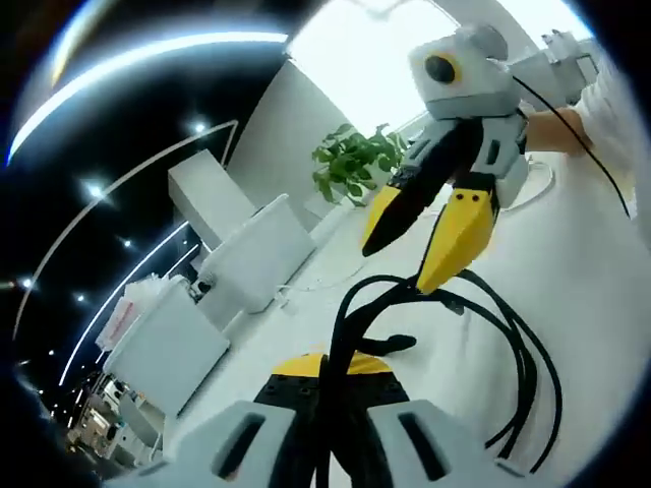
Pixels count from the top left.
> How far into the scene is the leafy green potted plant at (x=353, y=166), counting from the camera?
76.1 cm.
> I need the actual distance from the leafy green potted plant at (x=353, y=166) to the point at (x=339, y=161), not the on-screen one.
5.7 cm.
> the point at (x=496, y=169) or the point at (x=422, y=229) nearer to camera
The point at (x=496, y=169).
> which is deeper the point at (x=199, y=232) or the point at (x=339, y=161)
The point at (x=199, y=232).
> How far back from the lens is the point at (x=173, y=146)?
199.2 cm.
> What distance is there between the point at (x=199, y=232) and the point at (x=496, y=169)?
347.5 cm.
